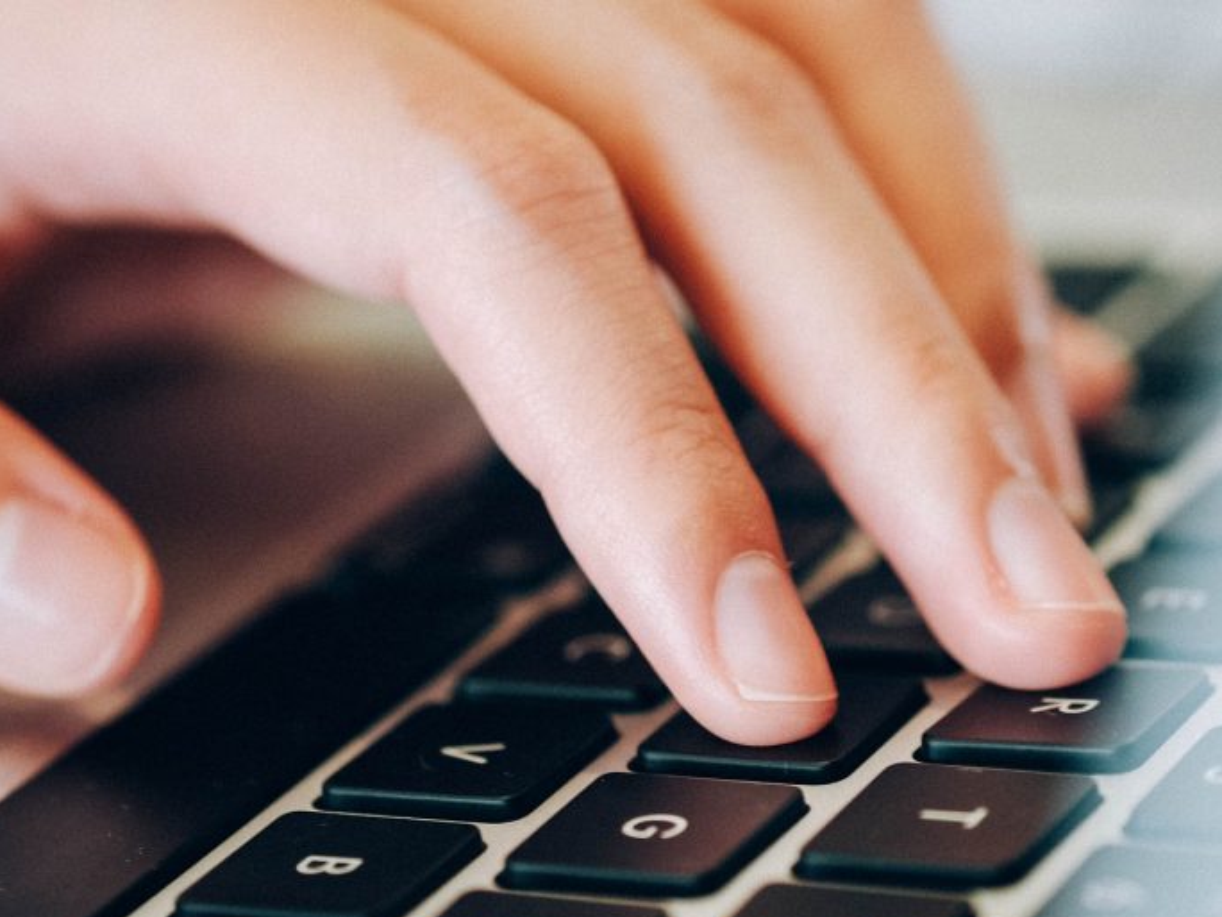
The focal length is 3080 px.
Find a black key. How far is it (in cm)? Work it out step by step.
Position in the image: (327, 876)
Edge pixels: (177, 905), (483, 844)
Size in the image = √((483 − 177)² + (905 − 844)²) = 312 px
True size ≈ 1.9 cm
Depth = focal length × true size ÷ size in the image = 3080 × 1.9 ÷ 312 = 18.8 cm
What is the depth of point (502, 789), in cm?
19.5
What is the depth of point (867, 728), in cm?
19.9
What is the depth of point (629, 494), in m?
0.210
